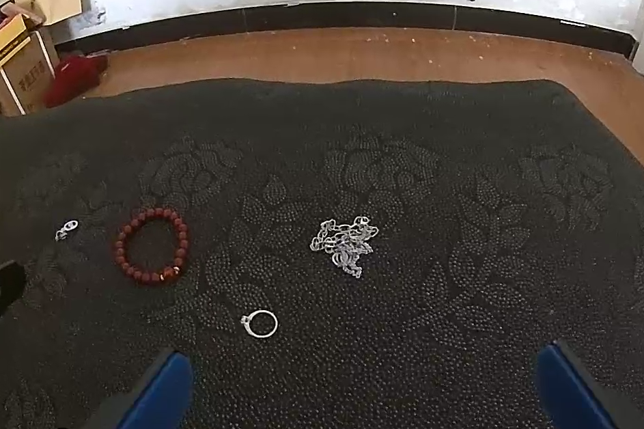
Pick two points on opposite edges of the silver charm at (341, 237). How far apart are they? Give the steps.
Actual size ~ 4.0 cm
Edges: (320, 227), (371, 252)
Size in pixels = sqrt((371 - 320)**2 + (252 - 227)**2) = 57 px
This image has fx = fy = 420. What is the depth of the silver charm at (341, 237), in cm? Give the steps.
Distance = focal length * actual size / size in pixels = 420 * 4.0 / 57 = 29.5 cm
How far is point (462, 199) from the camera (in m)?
0.309
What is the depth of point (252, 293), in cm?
25.8
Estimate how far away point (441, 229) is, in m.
0.290
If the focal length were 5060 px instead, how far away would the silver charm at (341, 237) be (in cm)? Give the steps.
Distance = focal length * actual size / size in pixels = 5060 * 4.0 / 57 = 355.1 cm
